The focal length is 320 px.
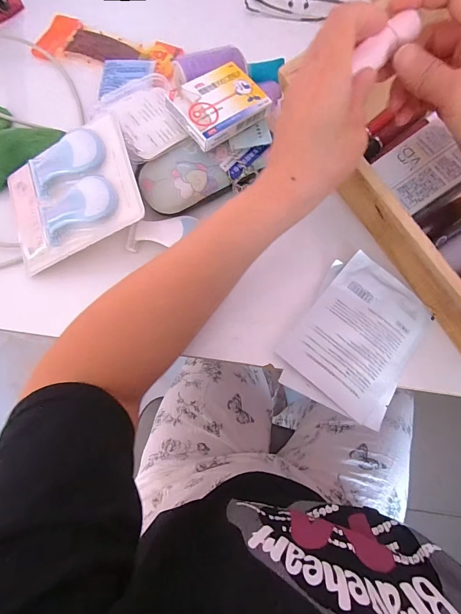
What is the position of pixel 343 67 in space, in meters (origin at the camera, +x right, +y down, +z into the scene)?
(0.070, -0.148, 0.198)

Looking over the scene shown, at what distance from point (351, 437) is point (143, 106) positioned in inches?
20.82

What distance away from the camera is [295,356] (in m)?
0.286

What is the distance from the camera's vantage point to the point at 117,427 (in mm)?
228

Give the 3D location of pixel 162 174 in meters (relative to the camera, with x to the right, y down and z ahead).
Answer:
(-0.064, -0.125, 0.303)

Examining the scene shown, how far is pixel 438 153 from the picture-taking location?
11.38 inches

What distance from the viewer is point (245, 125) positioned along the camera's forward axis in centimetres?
29.7

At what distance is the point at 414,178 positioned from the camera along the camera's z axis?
0.291 meters

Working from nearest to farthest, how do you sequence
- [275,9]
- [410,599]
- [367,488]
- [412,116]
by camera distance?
[410,599], [412,116], [275,9], [367,488]

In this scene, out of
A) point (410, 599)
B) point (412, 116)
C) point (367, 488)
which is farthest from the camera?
point (367, 488)

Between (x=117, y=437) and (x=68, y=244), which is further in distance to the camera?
(x=68, y=244)

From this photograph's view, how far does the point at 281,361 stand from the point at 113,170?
0.224 meters

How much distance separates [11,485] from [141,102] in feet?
1.069

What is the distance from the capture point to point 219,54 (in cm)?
31.7

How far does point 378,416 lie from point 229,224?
209 mm

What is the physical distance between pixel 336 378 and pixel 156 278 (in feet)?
0.575

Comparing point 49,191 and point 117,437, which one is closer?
point 117,437

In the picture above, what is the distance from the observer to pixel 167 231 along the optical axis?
313 mm

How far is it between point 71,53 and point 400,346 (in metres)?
0.488

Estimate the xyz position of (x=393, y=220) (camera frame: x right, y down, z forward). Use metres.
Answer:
(0.135, -0.072, 0.267)

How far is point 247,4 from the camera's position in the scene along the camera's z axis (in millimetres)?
402

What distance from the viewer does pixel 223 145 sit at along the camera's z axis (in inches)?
12.11
